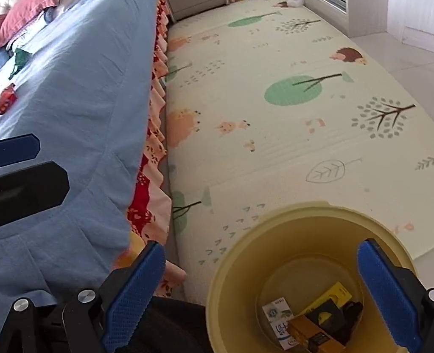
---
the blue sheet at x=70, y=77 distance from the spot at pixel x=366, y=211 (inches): 27.9
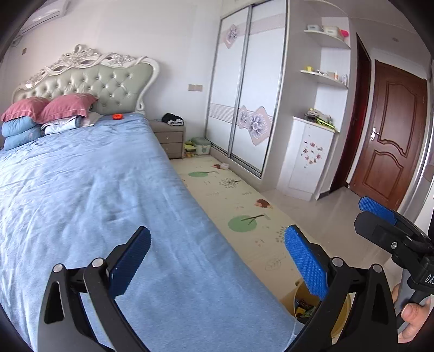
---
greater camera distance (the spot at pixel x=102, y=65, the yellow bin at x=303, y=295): spot at pixel x=102, y=65
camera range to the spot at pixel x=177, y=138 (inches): 71.4
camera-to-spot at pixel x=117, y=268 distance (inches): 2.5
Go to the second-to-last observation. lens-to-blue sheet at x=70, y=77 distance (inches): 15.7
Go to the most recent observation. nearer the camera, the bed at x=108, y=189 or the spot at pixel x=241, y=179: bed at x=108, y=189
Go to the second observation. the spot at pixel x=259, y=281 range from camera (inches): 8.8
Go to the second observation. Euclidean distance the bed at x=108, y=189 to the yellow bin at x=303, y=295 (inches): 33.3
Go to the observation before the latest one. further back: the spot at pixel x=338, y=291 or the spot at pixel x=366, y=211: spot at pixel x=366, y=211
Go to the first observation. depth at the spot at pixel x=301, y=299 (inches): 19.4
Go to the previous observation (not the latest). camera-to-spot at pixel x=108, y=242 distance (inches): 13.5
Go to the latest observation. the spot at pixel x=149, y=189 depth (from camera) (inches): 16.2
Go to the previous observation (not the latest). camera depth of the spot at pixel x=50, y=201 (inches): 3.7
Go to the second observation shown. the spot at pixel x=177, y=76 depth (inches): 69.5
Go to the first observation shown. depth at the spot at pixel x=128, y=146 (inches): 20.5
